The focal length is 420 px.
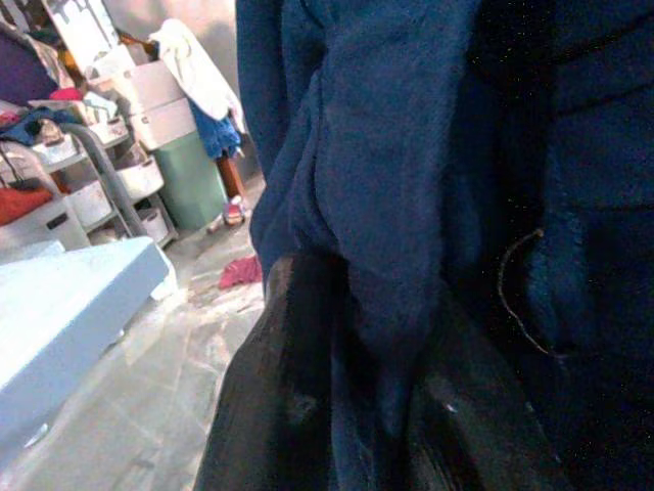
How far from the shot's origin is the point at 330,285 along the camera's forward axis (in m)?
0.074

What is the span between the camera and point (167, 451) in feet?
3.302

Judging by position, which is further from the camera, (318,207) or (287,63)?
(287,63)

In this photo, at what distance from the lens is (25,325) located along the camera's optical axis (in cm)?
36.9

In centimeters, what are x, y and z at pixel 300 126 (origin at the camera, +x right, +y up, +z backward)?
(-0.7, 2.8, -9.8)

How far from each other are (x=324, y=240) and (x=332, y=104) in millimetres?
27

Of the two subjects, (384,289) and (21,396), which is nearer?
(384,289)

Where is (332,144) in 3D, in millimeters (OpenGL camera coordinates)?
(1, 20, -81)

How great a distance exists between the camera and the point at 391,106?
0.068m

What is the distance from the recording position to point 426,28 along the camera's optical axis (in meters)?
0.062

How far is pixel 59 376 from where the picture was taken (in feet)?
1.164

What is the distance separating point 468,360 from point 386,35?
0.173 feet

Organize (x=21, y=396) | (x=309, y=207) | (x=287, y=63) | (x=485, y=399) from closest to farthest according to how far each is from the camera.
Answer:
(x=485, y=399) → (x=309, y=207) → (x=287, y=63) → (x=21, y=396)

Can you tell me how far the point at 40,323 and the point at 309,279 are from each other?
392 millimetres

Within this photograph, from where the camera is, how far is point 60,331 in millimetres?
360

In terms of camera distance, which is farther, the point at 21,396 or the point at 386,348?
the point at 21,396

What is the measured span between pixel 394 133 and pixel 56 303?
42.8 cm

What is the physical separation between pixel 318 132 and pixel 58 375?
376 millimetres

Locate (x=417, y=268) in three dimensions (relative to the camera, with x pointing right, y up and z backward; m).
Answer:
(0.013, -0.003, -0.062)

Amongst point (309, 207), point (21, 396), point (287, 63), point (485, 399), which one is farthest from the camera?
point (21, 396)

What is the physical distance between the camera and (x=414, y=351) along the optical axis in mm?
64

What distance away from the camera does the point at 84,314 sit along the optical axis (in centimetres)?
38.4
